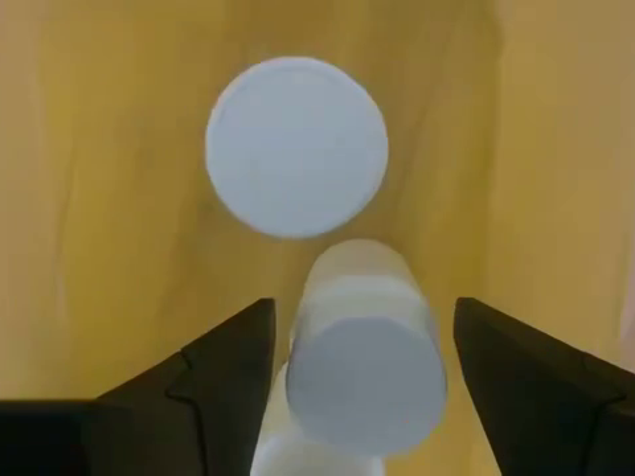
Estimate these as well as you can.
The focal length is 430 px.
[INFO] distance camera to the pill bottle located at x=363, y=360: 9 cm
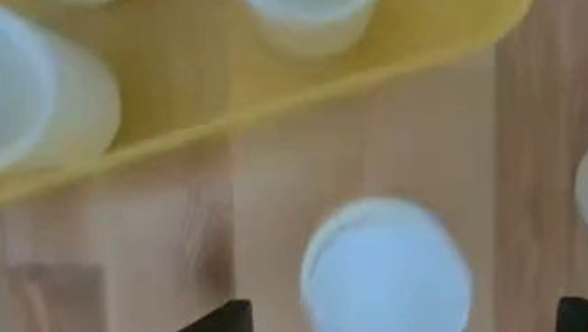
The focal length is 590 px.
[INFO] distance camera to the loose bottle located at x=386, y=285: 12 cm
